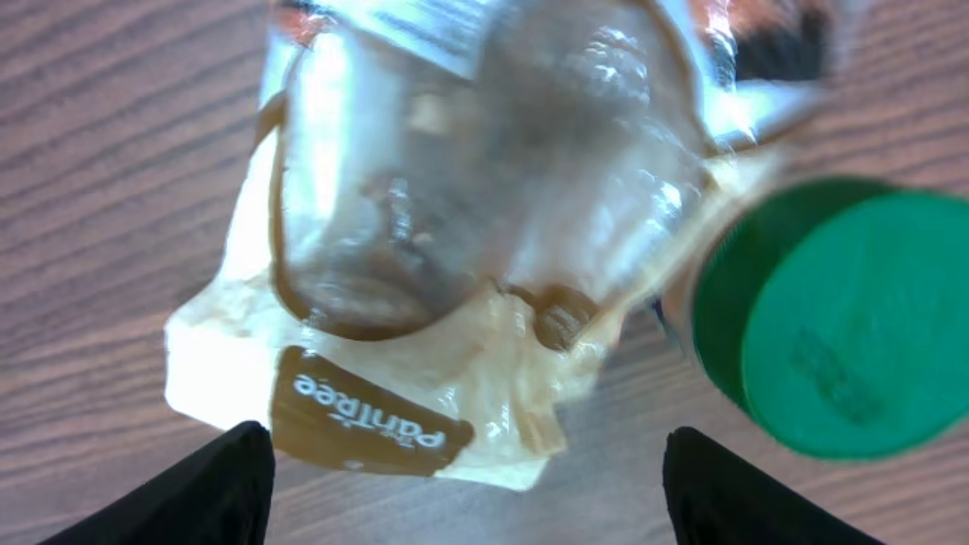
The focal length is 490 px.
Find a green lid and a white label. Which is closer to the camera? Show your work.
Green lid: at (833, 300), depth ≈ 10.6 cm
White label: at (439, 29), depth ≈ 15.7 cm
Comparison: 10.6 < 15.7
Answer: green lid
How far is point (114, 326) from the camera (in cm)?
18.2
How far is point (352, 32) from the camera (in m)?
0.16
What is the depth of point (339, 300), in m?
0.18
